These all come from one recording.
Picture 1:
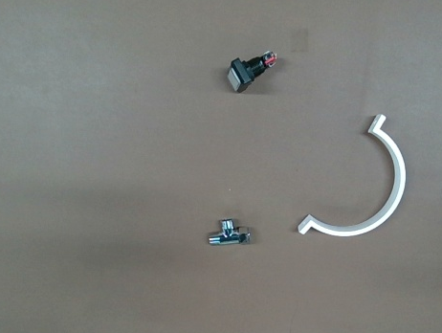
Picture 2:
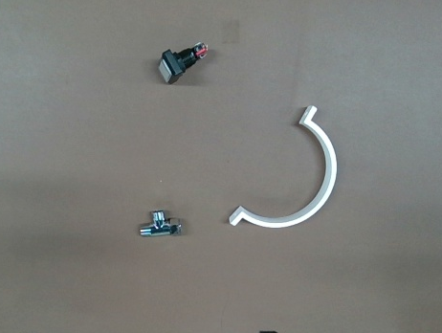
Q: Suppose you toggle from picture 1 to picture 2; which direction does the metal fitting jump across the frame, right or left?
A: left
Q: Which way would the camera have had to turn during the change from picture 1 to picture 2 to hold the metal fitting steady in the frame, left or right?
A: left
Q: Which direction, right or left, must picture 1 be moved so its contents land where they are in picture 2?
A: left
